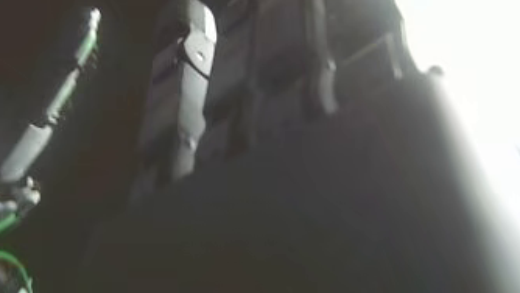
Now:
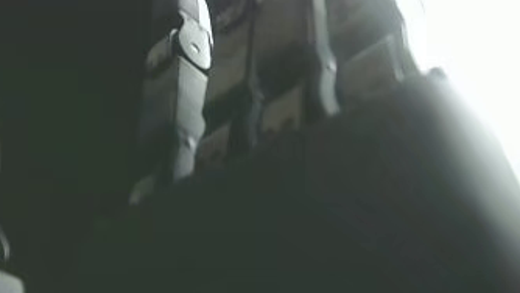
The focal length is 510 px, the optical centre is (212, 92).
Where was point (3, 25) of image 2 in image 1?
out of view
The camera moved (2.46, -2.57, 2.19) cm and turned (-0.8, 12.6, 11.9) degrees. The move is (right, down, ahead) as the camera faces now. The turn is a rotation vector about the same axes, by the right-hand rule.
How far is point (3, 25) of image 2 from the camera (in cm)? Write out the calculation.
In image 1: out of view, so can't triangulate
Depth by eye ≈ 83.7 cm
